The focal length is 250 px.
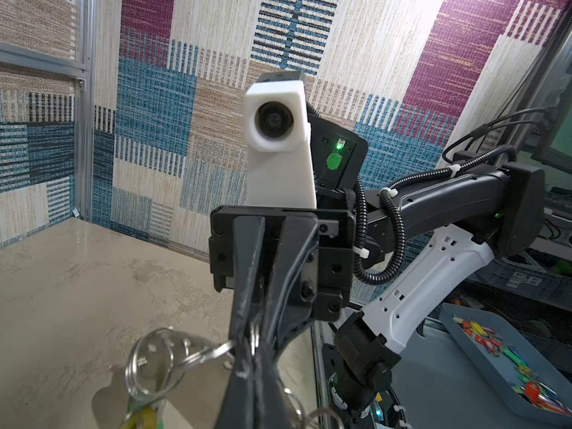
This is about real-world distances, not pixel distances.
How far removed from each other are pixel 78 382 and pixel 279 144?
0.440m

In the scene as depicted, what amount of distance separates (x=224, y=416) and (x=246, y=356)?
2.2cm

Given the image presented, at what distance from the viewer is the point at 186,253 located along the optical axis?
756 mm

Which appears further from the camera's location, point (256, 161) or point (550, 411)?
point (550, 411)

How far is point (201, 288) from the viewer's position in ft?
1.941

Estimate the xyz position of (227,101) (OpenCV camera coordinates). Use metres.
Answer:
(-0.149, -0.267, 0.615)

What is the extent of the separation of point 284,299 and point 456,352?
79.1cm

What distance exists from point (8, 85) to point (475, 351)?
1192 mm

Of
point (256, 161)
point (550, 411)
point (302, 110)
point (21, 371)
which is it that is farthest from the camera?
point (550, 411)

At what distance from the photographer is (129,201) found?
0.706 metres

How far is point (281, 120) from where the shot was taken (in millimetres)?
141

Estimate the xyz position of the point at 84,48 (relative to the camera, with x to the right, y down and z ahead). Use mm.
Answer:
(-503, -389, 556)

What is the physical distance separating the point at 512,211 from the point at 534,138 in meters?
0.349

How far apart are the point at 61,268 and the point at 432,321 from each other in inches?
38.47

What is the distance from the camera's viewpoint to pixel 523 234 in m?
0.380

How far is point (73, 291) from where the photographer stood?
1.484 ft

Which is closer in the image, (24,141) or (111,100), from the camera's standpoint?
(24,141)

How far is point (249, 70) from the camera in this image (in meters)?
0.593

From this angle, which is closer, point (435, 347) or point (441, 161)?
point (441, 161)

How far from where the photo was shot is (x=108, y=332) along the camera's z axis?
41.0 centimetres

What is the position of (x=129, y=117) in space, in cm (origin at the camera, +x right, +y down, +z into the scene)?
(-42.5, -24.7, 62.9)

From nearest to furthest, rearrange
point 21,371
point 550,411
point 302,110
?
point 302,110 → point 21,371 → point 550,411

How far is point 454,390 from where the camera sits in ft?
1.964
